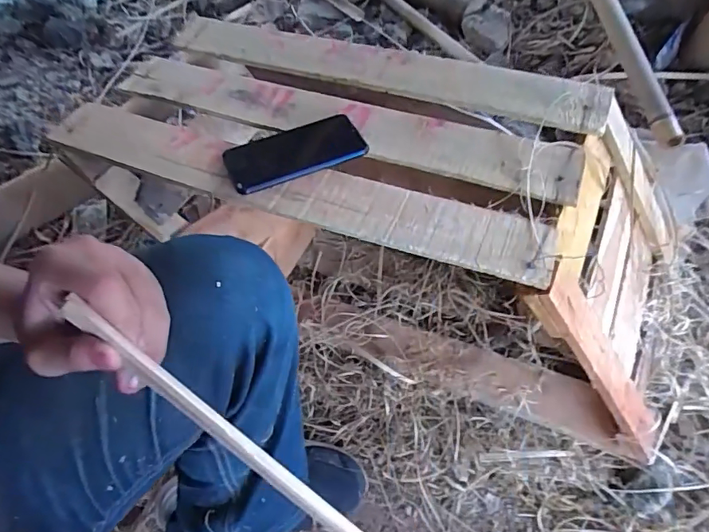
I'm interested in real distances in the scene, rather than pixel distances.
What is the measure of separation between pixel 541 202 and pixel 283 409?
334 mm

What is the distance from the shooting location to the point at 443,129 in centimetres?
58.5

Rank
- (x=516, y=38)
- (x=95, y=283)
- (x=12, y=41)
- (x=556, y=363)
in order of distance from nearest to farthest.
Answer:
1. (x=95, y=283)
2. (x=556, y=363)
3. (x=516, y=38)
4. (x=12, y=41)

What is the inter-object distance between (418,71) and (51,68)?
43.45 inches

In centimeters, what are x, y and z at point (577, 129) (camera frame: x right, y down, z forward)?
(25.8, -15.8, 57.2)

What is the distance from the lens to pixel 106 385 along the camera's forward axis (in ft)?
1.115

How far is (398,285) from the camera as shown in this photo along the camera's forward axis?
0.787 meters

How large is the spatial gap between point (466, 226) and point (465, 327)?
29.1 cm

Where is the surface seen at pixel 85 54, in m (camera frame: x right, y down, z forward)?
(-0.695, -0.546, 1.275)

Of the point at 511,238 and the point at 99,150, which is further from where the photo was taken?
the point at 99,150

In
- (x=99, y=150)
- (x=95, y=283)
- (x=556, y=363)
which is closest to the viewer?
(x=95, y=283)

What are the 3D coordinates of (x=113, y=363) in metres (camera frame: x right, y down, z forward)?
(-0.130, 0.052, 0.266)

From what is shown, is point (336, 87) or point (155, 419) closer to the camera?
point (155, 419)

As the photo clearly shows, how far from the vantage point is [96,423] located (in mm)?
353

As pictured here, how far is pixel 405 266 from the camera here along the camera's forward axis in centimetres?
81.2

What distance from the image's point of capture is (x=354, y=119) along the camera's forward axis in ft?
1.981

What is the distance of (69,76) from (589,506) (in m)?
1.401

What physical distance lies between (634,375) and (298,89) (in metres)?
0.574

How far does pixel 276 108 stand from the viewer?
24.81 inches

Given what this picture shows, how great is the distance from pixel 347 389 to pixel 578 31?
105.5cm

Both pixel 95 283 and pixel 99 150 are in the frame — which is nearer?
pixel 95 283

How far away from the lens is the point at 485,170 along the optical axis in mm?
545

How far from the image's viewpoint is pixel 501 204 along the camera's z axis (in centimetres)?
51.2
